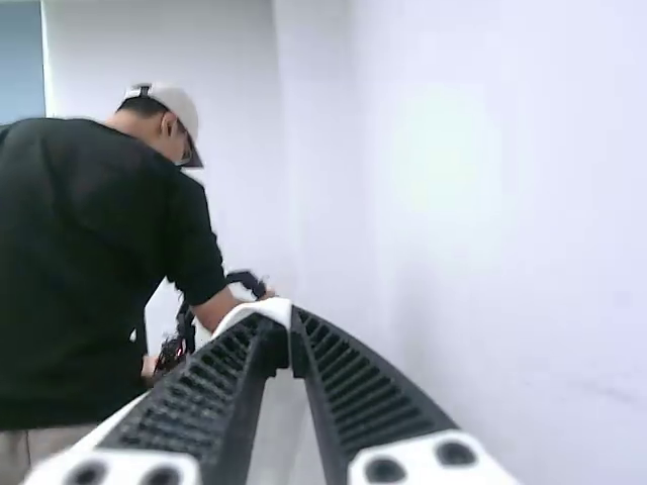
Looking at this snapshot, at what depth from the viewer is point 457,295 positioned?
2.546ft

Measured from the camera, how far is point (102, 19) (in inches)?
58.46

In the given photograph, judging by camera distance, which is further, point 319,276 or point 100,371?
point 319,276

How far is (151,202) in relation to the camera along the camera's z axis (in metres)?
0.73

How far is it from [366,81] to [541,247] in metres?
0.60

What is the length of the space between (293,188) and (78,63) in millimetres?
807

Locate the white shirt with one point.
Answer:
[266, 311]

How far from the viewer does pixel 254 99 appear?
1476 mm

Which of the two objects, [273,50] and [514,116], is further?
[273,50]

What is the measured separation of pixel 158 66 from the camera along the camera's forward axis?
1.48m

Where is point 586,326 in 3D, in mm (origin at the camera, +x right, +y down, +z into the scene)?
(321, 107, 549)

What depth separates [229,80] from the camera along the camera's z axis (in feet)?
4.85

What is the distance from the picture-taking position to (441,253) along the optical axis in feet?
2.68

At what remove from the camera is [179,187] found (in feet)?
2.56

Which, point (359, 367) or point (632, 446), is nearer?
point (359, 367)

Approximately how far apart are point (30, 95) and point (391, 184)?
1.45 meters

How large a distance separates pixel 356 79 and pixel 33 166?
712 mm

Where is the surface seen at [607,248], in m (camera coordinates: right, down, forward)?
(0.327, 0.013, 0.521)
